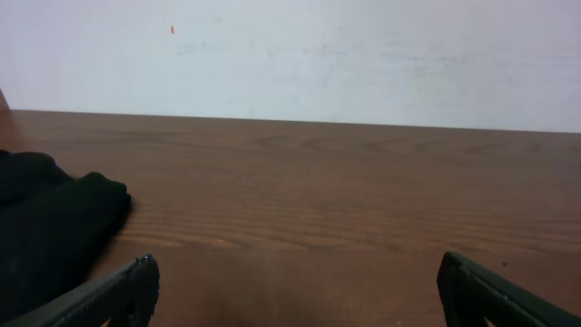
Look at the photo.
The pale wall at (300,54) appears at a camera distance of 55.5 centimeters.
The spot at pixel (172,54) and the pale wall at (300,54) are 24.0 centimeters apart.
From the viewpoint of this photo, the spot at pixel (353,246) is 32.8 centimeters away.
